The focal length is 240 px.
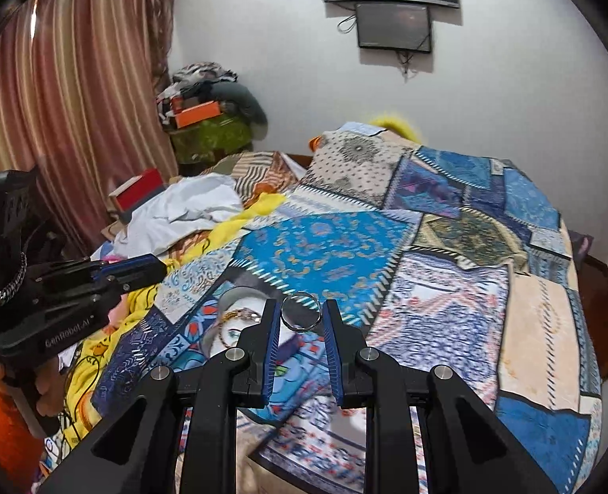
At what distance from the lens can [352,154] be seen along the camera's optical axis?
59.5 cm

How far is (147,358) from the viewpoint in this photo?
0.245m

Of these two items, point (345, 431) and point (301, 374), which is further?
point (301, 374)

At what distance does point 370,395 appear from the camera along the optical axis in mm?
66

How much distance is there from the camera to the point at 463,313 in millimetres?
209

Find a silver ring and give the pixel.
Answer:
(299, 312)

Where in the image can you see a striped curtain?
[67,104]

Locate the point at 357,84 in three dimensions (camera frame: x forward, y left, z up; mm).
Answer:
(1174, -320, 944)

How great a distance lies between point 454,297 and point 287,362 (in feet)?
0.669

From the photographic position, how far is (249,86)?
57.48 inches

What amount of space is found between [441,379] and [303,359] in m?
0.198

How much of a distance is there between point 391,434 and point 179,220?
0.787 m

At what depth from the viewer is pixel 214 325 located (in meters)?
0.249

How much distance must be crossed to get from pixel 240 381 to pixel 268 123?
1828 millimetres

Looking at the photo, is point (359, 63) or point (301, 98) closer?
point (359, 63)

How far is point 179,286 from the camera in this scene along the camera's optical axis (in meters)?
0.367

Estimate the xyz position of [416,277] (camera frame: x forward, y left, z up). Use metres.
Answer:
(0.300, -0.150, -0.041)

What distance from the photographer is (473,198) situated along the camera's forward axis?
0.526m

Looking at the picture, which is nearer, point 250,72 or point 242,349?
point 242,349
